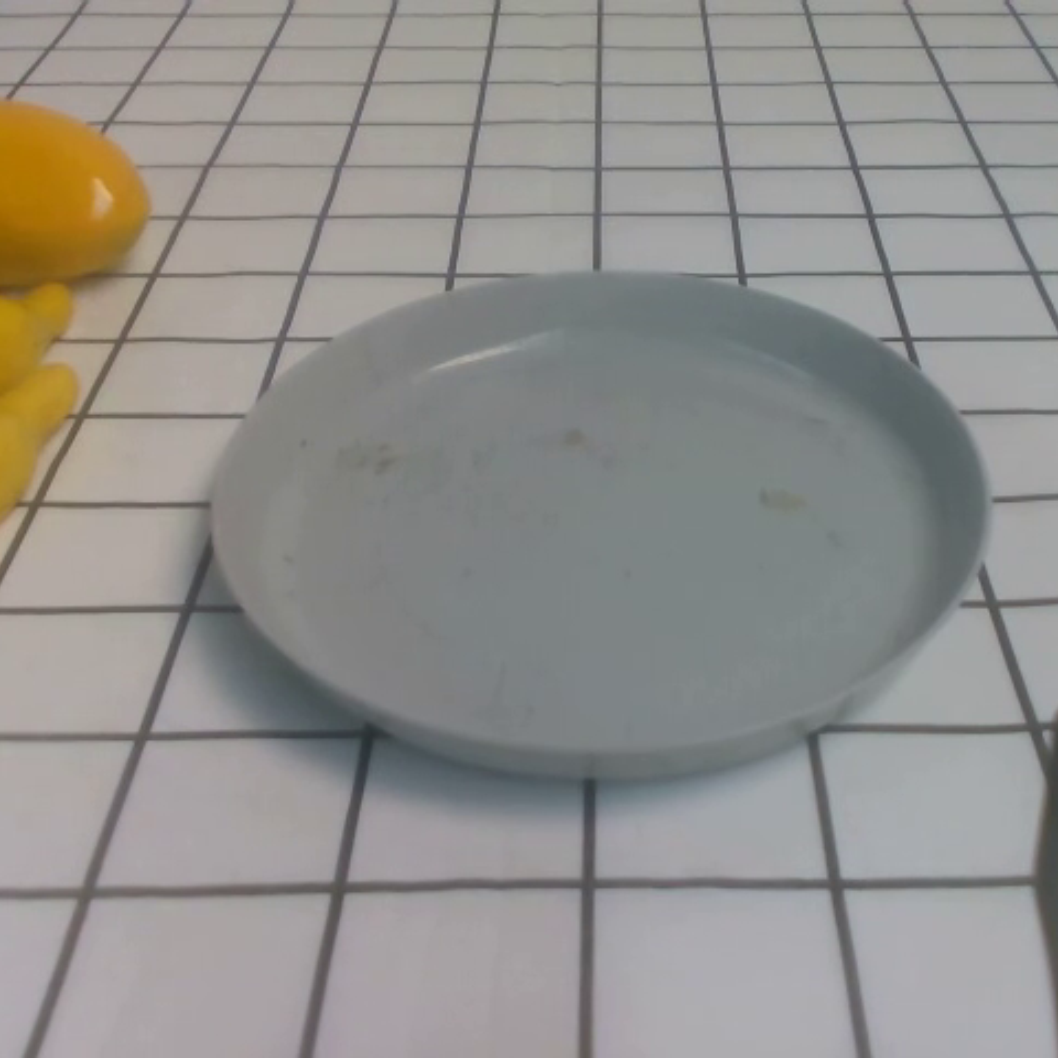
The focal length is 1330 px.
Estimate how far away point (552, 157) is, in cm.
52.6
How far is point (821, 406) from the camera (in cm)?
39.2
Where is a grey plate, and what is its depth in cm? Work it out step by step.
Location: (607, 510)
Opposite edges: (212, 526), (988, 526)
Size in the image = 988 - 212 = 776 px
Real size ≈ 19.0 cm
Depth = focal length * real size / size in the image = 1330 * 19.0 / 776 = 32.6 cm
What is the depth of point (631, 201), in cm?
49.8
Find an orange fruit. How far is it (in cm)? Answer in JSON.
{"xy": [36, 188], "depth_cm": 41.6}
